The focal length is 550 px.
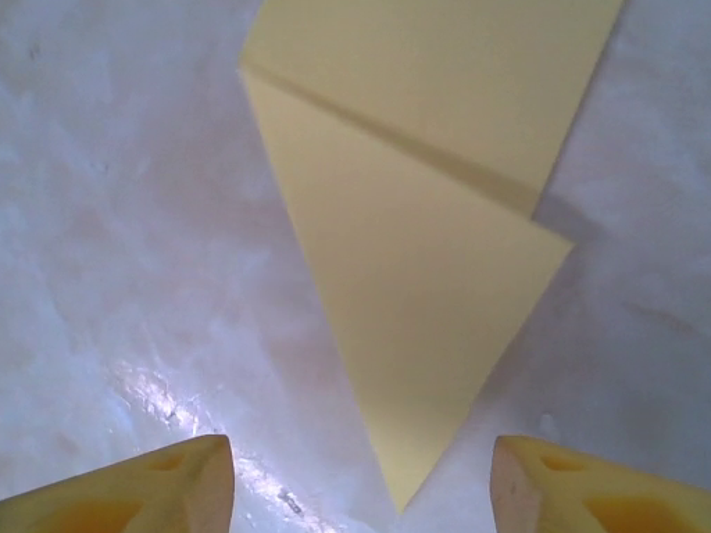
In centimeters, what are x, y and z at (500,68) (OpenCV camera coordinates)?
(4.7, -6.4, 17.4)

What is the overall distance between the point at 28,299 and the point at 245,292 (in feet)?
0.276

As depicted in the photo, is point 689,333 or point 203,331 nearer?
point 689,333

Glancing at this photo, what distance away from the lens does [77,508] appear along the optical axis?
7.1cm

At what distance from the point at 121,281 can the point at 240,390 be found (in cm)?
5.9

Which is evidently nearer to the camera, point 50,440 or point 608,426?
point 608,426

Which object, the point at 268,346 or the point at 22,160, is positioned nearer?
the point at 268,346

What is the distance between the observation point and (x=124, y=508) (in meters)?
0.071

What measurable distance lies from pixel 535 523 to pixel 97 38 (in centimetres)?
21.9

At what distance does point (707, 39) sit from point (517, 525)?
166mm

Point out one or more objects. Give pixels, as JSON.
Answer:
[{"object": "yellow paper", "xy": [429, 265]}]

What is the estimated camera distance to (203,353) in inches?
7.37

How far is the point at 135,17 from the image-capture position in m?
0.205

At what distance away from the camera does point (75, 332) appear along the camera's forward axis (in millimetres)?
196

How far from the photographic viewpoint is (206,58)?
7.81 inches

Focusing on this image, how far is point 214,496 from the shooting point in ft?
0.275

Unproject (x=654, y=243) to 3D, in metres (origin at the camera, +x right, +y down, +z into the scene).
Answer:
(0.092, -0.007, 0.166)

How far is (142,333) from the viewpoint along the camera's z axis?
0.630ft
